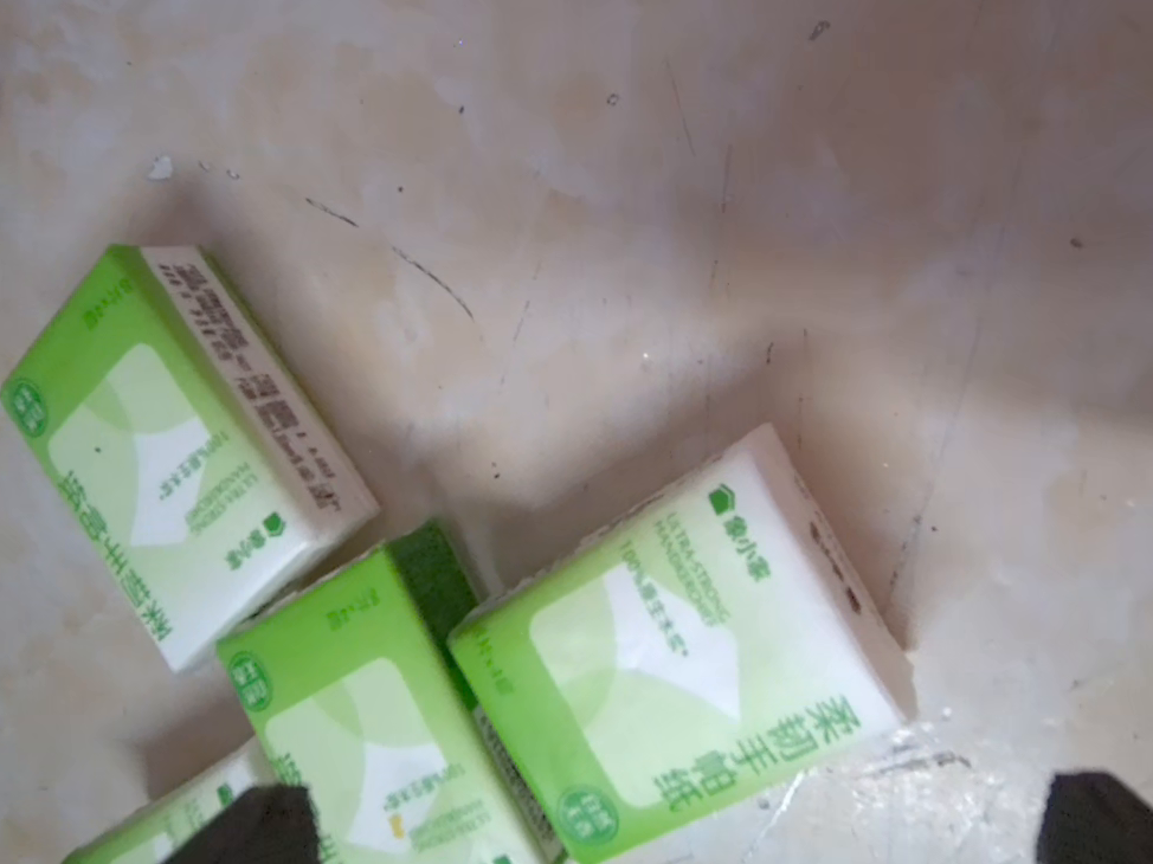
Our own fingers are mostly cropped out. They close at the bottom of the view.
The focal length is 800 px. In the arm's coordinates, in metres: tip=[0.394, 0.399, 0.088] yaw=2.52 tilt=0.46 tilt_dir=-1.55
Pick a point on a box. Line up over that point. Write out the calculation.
Box: pixel (681, 664)
Where the gripper would land: (739, 679)
Gap right in the picture ≈ -0.011 m
Gap up in the picture ≈ 0.001 m
Picture right, in the arm's axes = (cos(yaw), sin(yaw)) = (cos(2.52), sin(2.52)) = (-0.813, 0.582)
Picture up, in the arm's axes = (-sin(yaw), cos(yaw)) = (-0.582, -0.813)
Move = gap right × picture right + gap up × picture up = -0.011 × (-0.813, 0.582) + 0.001 × (-0.582, -0.813) = (0.008, -0.007) m
Goal = tip + move = (0.394, 0.399) + (0.008, -0.007) = (0.402, 0.392) m
Length of the move = √(0.008² + (-0.007)²) = 0.011 m
Lined up before moving (within 0.02 m)? 0.011 < 0.02, so yes
